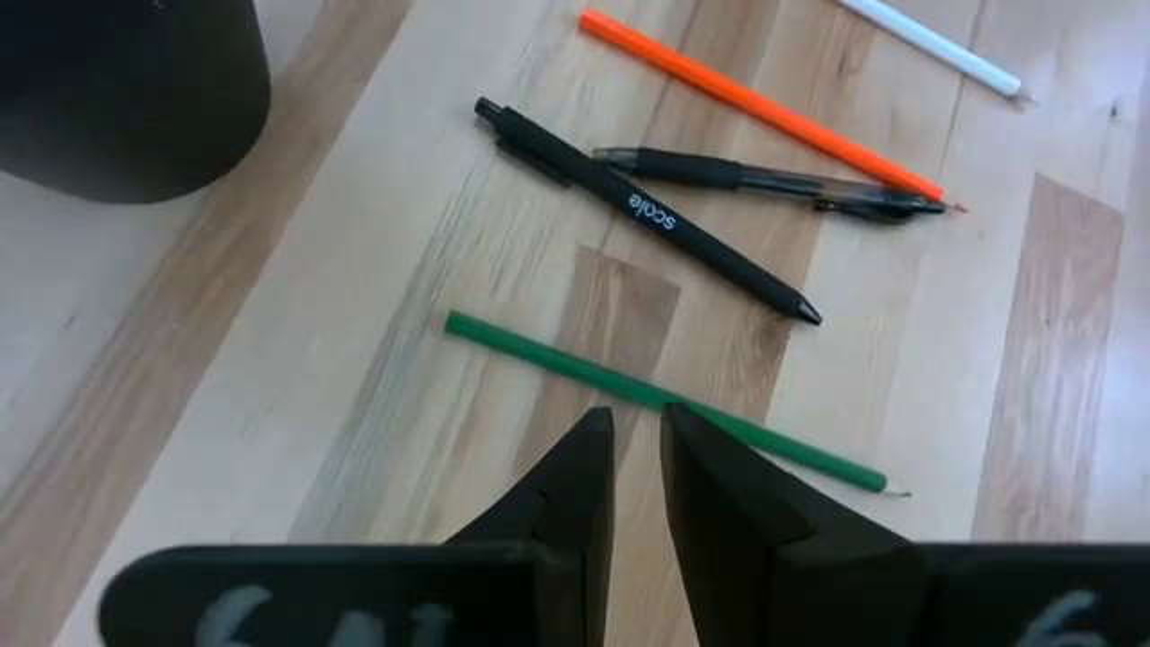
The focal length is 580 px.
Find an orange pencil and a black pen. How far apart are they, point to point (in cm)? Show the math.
Orange pencil: at (755, 105), depth: about 22.9 cm
Black pen: at (645, 209), depth: about 20.7 cm
Gap across the image: about 6.5 cm
Depth gap = 22.9 - 20.7 = 2.2 cm
Distance = sqrt(gap across the image^2 + depth gap^2) = sqrt(6.5^2 + 2.2^2) = 6.9 cm
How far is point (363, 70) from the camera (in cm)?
20.8
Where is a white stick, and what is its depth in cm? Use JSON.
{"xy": [935, 49], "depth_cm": 25.3}
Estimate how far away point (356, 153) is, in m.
0.201
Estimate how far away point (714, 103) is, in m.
0.231
